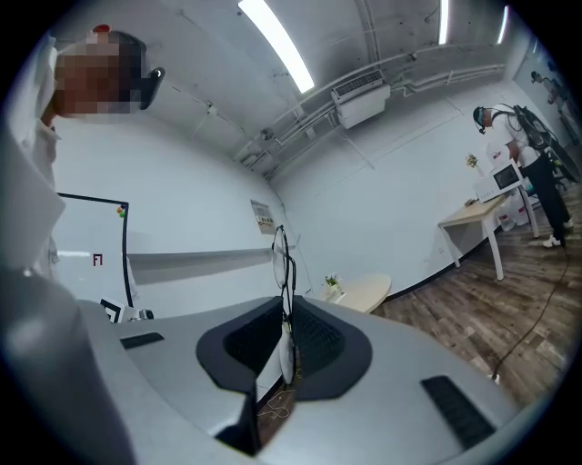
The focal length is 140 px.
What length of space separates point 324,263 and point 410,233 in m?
1.473

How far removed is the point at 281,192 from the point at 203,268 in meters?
2.083

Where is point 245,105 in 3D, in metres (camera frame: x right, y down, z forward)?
(-0.638, -1.696, 1.424)

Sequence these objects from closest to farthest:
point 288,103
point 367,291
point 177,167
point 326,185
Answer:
point 367,291, point 177,167, point 288,103, point 326,185

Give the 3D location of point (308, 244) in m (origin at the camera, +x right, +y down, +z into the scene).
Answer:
(0.275, 0.247, 2.416)

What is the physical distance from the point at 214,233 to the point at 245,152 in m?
1.623

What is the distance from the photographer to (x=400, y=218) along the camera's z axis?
181.9cm

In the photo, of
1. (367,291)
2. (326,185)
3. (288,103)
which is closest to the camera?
(367,291)

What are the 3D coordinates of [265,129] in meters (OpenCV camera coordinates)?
(-0.375, -1.404, 1.630)

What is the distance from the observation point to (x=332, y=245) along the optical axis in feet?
7.368

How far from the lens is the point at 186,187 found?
1.038 metres

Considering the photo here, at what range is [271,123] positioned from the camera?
167.9 centimetres

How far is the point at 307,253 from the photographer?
240.5cm

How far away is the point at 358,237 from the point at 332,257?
54.1 centimetres

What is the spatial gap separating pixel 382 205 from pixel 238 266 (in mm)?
2223

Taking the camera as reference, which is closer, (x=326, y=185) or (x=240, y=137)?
(x=240, y=137)

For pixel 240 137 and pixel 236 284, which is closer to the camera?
pixel 236 284

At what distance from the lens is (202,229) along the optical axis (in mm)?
1017

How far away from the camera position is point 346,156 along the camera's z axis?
2.238 m

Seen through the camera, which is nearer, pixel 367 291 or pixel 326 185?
pixel 367 291

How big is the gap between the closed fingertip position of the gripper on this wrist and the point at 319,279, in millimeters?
2350

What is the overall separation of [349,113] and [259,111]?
1.447 meters

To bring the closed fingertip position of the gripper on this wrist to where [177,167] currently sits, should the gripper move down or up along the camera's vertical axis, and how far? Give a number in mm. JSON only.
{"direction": "up", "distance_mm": 658}

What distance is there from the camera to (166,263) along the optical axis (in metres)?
0.775

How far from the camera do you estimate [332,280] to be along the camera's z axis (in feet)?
3.973

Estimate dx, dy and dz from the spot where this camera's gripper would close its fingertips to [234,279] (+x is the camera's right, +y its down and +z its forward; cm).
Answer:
(-56.9, 42.1, 113.7)

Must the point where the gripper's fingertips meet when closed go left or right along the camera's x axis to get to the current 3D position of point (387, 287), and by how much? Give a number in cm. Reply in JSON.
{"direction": "right", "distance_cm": 61.3}
